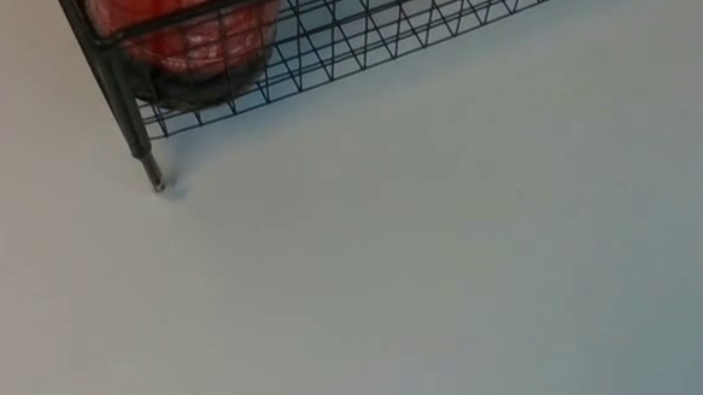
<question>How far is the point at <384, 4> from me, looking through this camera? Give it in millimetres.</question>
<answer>Roughly 478mm.</answer>
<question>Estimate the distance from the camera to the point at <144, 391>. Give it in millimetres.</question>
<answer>Roughly 405mm.</answer>
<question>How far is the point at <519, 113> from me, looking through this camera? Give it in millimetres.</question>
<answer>Roughly 463mm.</answer>
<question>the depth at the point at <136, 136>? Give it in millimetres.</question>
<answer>Roughly 400mm.</answer>
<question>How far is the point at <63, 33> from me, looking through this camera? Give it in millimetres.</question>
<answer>Roughly 463mm.</answer>
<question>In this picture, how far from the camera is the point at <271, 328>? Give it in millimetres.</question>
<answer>Roughly 417mm.</answer>
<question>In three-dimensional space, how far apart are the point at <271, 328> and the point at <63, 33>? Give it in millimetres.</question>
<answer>Roughly 150mm.</answer>
